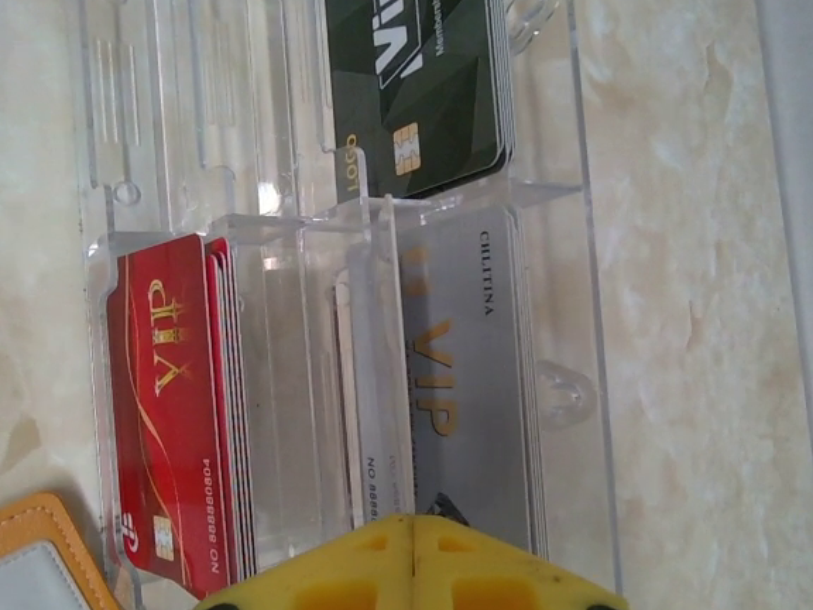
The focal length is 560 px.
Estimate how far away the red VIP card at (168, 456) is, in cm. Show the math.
Physical size ~ 8.3 cm
Endpoints: (152, 247), (178, 581)
Size in the image = sqrt((178 - 152)**2 + (581 - 247)**2) = 335 px
Distance = focal length * physical size / size in the image = 560 * 8.3 / 335 = 13.9 cm
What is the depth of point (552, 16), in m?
0.263
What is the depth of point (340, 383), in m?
0.142
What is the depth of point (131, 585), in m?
0.162
